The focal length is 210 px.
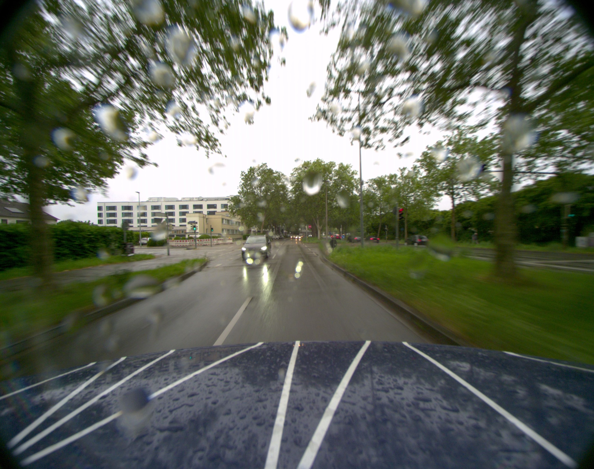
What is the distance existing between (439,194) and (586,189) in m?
12.2

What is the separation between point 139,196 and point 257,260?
29.9m

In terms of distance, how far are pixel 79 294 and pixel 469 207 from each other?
39850 mm

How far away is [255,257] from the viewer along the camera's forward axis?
45.4 ft

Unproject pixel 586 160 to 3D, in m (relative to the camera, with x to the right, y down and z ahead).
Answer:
(18.49, -4.90, 13.38)

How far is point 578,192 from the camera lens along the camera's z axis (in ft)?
55.4

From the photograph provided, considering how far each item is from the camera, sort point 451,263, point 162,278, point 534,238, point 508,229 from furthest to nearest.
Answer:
point 534,238 → point 451,263 → point 162,278 → point 508,229

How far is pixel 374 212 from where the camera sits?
44055 mm

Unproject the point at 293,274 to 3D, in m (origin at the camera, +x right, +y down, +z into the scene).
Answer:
(-0.19, 1.70, 9.38)

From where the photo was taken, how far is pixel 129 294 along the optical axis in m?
5.70

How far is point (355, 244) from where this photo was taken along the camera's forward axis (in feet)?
125

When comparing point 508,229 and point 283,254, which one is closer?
point 508,229

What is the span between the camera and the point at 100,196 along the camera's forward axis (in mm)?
8153

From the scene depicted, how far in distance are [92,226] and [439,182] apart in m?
33.3

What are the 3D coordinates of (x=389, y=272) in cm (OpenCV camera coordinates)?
(336, 131, 766)

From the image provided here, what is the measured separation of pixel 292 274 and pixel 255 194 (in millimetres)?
37807

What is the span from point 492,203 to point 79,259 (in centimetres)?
3975

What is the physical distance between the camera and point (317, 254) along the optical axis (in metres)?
18.0

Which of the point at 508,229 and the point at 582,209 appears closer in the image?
the point at 508,229

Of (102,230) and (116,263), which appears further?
(102,230)

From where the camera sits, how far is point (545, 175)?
50.7 feet

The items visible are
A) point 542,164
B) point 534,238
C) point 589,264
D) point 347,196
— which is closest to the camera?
point 589,264

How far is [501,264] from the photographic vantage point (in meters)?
4.84
